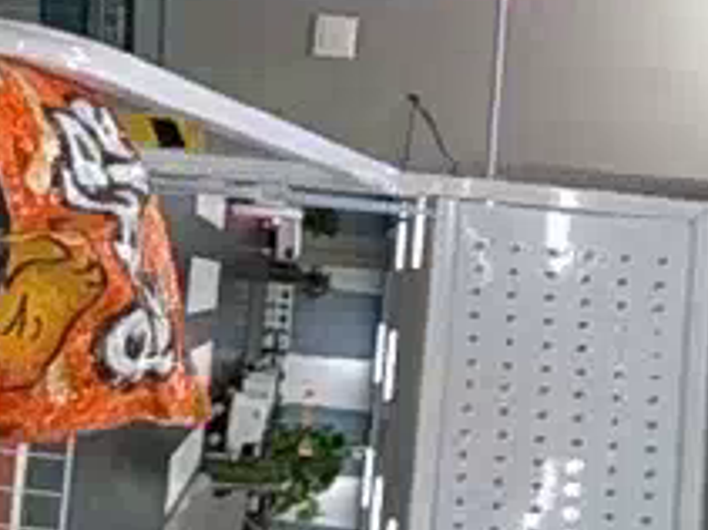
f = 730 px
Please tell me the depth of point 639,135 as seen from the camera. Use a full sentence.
The camera is separated from point 639,135 by 2.23 m.
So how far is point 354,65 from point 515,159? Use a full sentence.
Point 515,159 lies at a distance from point 354,65 of about 0.55 m.
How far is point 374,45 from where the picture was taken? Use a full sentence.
Point 374,45 sits 2.20 m from the camera.
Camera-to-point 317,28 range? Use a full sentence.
The camera's distance to point 317,28 comes out to 2.19 m.
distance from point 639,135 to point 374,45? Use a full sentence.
A string stretched from point 639,135 to point 374,45 would measure 0.81 m.
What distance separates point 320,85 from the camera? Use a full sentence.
Point 320,85 is at a depth of 2.18 m.
